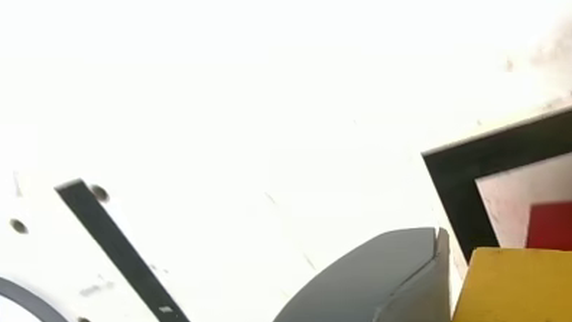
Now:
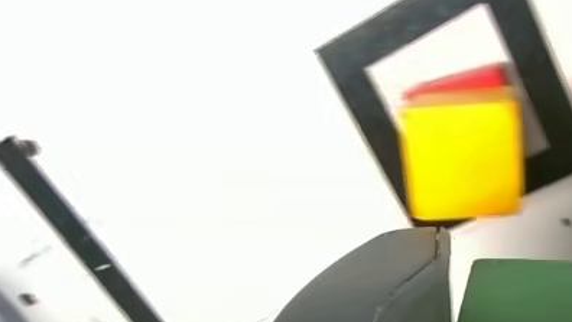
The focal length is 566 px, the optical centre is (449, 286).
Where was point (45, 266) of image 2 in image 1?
[107, 298]
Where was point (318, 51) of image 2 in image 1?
[426, 155]
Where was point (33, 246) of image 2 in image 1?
[97, 279]
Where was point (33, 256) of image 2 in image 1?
[96, 288]
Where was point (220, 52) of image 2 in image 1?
[317, 139]
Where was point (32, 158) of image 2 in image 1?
[103, 203]
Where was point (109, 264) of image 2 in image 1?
[169, 308]
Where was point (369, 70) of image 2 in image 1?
[478, 182]
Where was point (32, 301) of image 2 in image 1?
out of view
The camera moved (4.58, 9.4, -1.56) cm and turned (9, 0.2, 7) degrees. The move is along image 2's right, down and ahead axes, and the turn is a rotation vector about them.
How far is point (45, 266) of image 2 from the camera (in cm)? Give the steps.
In image 1: (107, 298)
Lens distortion: small
Corrected for the turn = (107, 298) rotated by (-9, -0.2, -7) degrees = (106, 431)
Shift in y = 431 - 266 = 165 px
Pixels from centre = 431 - 286 = 145 px
Depth = (focal length * move down - pixels from centre * move ahead) / shift = (566 * 9.4 - 145 * (-1.56)) / 165 = (5320.4 - (-226.2)) / 165 = 5546.6 / 165 = 33.6 cm
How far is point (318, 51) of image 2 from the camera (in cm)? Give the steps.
In image 1: (426, 155)
Lens distortion: small
Corrected for the turn = (426, 155) rotated by (-9, -0.2, -7) degrees = (414, 250)
Shift in y = 250 - 51 = 199 px
Pixels from centre = 250 - 286 = -36 px
Depth = (focal length * move down - pixels from centre * move ahead) / shift = (566 * 9.4 - (-36) * (-1.56)) / 199 = (5320.4 - 56.16) / 199 = 5264.24 / 199 = 26.5 cm
